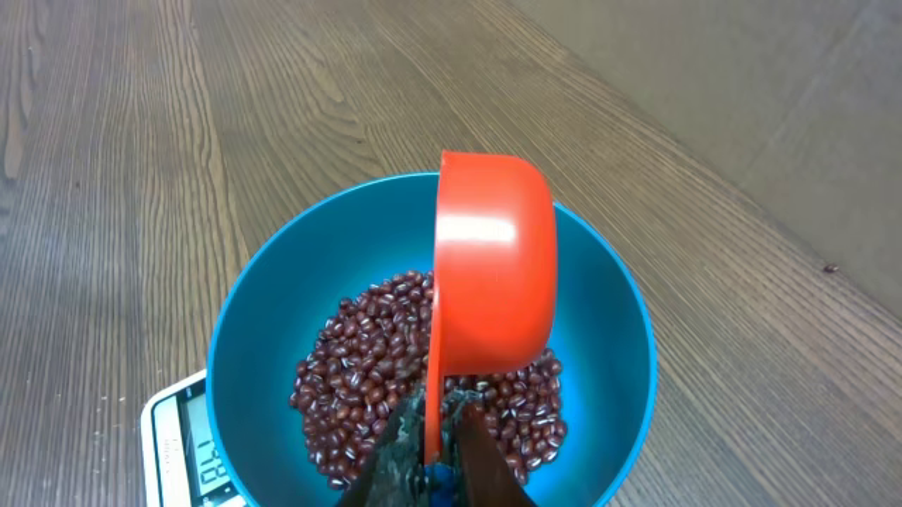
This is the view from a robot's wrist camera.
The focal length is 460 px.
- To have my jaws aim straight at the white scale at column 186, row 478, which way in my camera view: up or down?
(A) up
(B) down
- (B)
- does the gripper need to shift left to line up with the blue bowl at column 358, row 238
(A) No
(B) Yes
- (B)
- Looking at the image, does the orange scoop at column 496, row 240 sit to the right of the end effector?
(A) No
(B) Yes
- (B)
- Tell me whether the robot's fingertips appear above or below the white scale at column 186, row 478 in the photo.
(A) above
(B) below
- (A)
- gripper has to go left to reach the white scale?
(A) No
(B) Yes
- (B)
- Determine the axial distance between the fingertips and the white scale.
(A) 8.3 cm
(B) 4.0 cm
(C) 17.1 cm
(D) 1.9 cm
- (A)
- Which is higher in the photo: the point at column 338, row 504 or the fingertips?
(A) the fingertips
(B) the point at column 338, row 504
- (A)
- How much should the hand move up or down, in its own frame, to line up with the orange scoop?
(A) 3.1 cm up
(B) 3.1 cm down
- (A)
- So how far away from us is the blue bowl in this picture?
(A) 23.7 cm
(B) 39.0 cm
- (A)
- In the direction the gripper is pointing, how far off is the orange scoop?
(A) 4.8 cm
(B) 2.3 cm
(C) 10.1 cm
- (B)
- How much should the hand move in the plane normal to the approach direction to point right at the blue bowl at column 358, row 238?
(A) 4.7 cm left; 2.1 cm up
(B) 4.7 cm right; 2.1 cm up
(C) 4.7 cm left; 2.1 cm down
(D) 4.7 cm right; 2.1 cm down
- (C)
